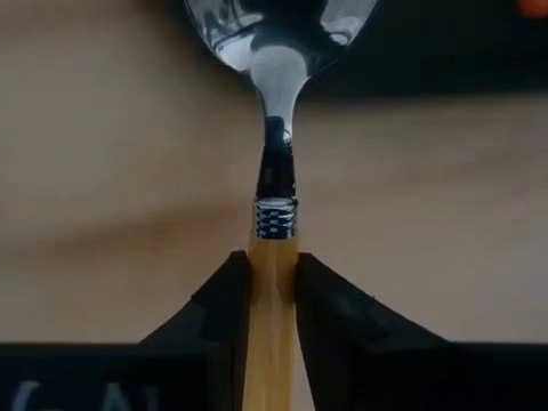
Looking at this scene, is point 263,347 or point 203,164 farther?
point 203,164

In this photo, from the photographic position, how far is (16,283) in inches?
4.72

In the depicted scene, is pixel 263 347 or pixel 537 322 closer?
pixel 263 347

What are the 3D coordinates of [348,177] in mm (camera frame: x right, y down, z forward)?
(29, -11, 149)

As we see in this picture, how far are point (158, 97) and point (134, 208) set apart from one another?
40 mm

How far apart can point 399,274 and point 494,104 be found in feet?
0.267

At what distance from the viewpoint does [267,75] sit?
0.337 ft

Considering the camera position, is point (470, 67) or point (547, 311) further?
point (547, 311)

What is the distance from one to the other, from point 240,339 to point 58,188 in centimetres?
9.1

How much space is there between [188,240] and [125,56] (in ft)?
0.222

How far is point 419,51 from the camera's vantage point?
5.82 inches

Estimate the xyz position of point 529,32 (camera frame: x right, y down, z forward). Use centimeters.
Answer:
(10.3, -7.0, 16.0)

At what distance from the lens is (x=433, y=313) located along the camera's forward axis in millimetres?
168

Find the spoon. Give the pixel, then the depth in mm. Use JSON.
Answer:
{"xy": [274, 136], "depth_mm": 98}

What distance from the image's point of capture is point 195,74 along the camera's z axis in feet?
0.421

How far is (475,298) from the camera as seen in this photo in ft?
0.570

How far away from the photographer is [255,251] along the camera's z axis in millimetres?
99

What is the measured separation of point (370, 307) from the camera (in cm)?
7.4
